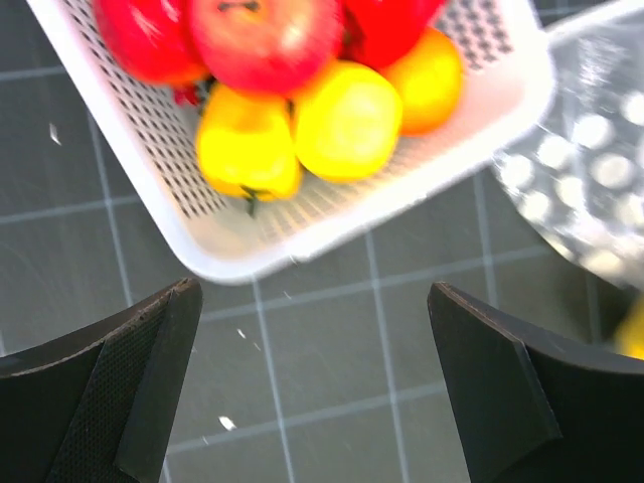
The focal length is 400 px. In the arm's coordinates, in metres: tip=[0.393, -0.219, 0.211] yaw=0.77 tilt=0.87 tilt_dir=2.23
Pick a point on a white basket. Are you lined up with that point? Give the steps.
White basket: pixel (228, 247)
Going straight down, the gripper lands at: (287, 262)
Offset right in the picture ≈ -0.041 m
Offset up in the picture ≈ 0.015 m
Picture right, in the arm's axes = (cos(yaw), sin(yaw)) = (cos(0.77), sin(0.77)) = (0.718, 0.696)
Picture up, in the arm's axes = (-sin(yaw), cos(yaw)) = (-0.696, 0.718)
Move = offset right * picture right + offset up * picture up = -0.041 * (0.718, 0.696) + 0.015 * (-0.696, 0.718) = (-0.040, -0.018) m
New position = tip + move = (0.393, -0.219) + (-0.040, -0.018) = (0.353, -0.237) m
Length of the move = sqrt((-0.040)^2 + (-0.018)^2) = 0.044 m
Lined up (within 0.02 m)? 0.044 >= 0.02, so no
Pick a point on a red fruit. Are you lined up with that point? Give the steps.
Red fruit: pixel (260, 45)
Going straight down, the gripper lands at: (287, 262)
Offset right in the picture ≈ -0.021 m
Offset up in the picture ≈ 0.114 m
Picture right, in the arm's axes = (cos(yaw), sin(yaw)) = (cos(0.77), sin(0.77)) = (0.718, 0.696)
Picture up, in the arm's axes = (-sin(yaw), cos(yaw)) = (-0.696, 0.718)
Move = offset right * picture right + offset up * picture up = -0.021 * (0.718, 0.696) + 0.114 * (-0.696, 0.718) = (-0.094, 0.067) m
New position = tip + move = (0.393, -0.219) + (-0.094, 0.067) = (0.299, -0.152) m
Length of the move = sqrt((-0.094)^2 + 0.067^2) = 0.115 m
Lined up (within 0.02 m)? 0.115 >= 0.02, so no
